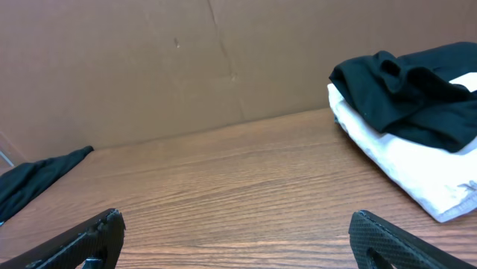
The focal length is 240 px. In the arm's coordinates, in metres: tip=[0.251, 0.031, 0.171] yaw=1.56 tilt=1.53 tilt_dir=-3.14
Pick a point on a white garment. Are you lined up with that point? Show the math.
White garment: at (434, 172)
Spot straight below the gripper: below the image
Gap right in the image ≈ 0.192 m
Gap up in the image ≈ 0.154 m
Image right, in the arm's axes = (cos(yaw), sin(yaw)) = (cos(1.56), sin(1.56)) = (0.011, 1.000)
Image up, in the arm's axes = (-sin(yaw), cos(yaw)) = (-1.000, 0.011)
Move = gap right × image right + gap up × image up = 0.192 × (0.011, 1.000) + 0.154 × (-1.000, 0.011) = (-0.152, 0.194) m
Goal = tip + move = (0.251, 0.031) + (-0.152, 0.194) = (0.099, 0.225) m
Distance to move = √((-0.152)² + 0.194²) = 0.246 m
Lined up (within 0.02 m)? 0.246 ≥ 0.02, so no
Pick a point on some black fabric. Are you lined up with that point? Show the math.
Black fabric: at (418, 107)
Spot straight below the gripper: below the image
Gap right in the image ≈ 0.212 m
Gap up in the image ≈ 0.217 m
Image right, in the arm's axes = (cos(yaw), sin(yaw)) = (cos(1.56), sin(1.56)) = (0.011, 1.000)
Image up, in the arm's axes = (-sin(yaw), cos(yaw)) = (-1.000, 0.011)
Move = gap right × image right + gap up × image up = 0.212 × (0.011, 1.000) + 0.217 × (-1.000, 0.011) = (-0.215, 0.214) m
Goal = tip + move = (0.251, 0.031) + (-0.215, 0.214) = (0.036, 0.245) m
Distance to move = √((-0.215)² + 0.214²) = 0.303 m
Lined up (within 0.02 m)? 0.303 ≥ 0.02, so no
